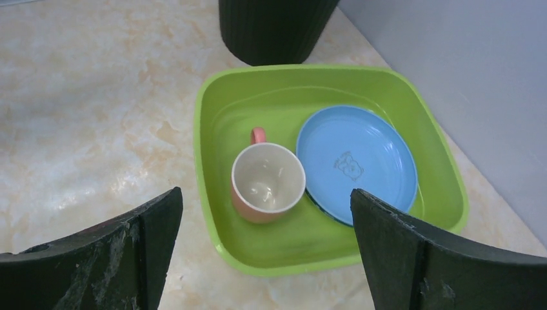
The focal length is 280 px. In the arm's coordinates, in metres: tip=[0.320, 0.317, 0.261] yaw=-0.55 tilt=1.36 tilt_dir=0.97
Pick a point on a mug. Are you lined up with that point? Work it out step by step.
Mug: at (268, 175)
Going straight down, the gripper lands at: (232, 251)
Offset right in the image: about 0.041 m
Offset up in the image: about 0.096 m
Image right, in the arm's axes = (cos(yaw), sin(yaw)) = (cos(-0.55), sin(-0.55)) = (0.853, -0.523)
Image up, in the arm's axes = (-sin(yaw), cos(yaw)) = (0.523, 0.853)
Move = offset right * image right + offset up * image up = 0.041 * (0.853, -0.523) + 0.096 * (0.523, 0.853) = (0.085, 0.060) m
Goal = tip + move = (0.320, 0.317) + (0.085, 0.060) = (0.405, 0.377) m
Length of the move = sqrt(0.085^2 + 0.060^2) = 0.104 m
Lined up (within 0.02 m)? 0.104 >= 0.02, so no
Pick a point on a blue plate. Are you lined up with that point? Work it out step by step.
Blue plate: at (354, 155)
Going straight down, the gripper lands at: (232, 251)
Offset right in the image: about 0.187 m
Offset up in the image: about 0.159 m
Image right, in the arm's axes = (cos(yaw), sin(yaw)) = (cos(-0.55), sin(-0.55)) = (0.853, -0.523)
Image up, in the arm's axes = (-sin(yaw), cos(yaw)) = (0.523, 0.853)
Move = offset right * image right + offset up * image up = 0.187 * (0.853, -0.523) + 0.159 * (0.523, 0.853) = (0.243, 0.038) m
Goal = tip + move = (0.320, 0.317) + (0.243, 0.038) = (0.563, 0.355) m
Length of the move = sqrt(0.243^2 + 0.038^2) = 0.246 m
Lined up (within 0.02 m)? 0.246 >= 0.02, so no
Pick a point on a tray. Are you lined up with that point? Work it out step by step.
Tray: at (268, 97)
Going straight down, the gripper lands at: (232, 251)
Offset right in the image: about 0.043 m
Offset up in the image: about 0.242 m
Image right, in the arm's axes = (cos(yaw), sin(yaw)) = (cos(-0.55), sin(-0.55)) = (0.853, -0.523)
Image up, in the arm's axes = (-sin(yaw), cos(yaw)) = (0.523, 0.853)
Move = offset right * image right + offset up * image up = 0.043 * (0.853, -0.523) + 0.242 * (0.523, 0.853) = (0.163, 0.184) m
Goal = tip + move = (0.320, 0.317) + (0.163, 0.184) = (0.483, 0.501) m
Length of the move = sqrt(0.163^2 + 0.184^2) = 0.246 m
Lined up (within 0.02 m)? 0.246 >= 0.02, so no
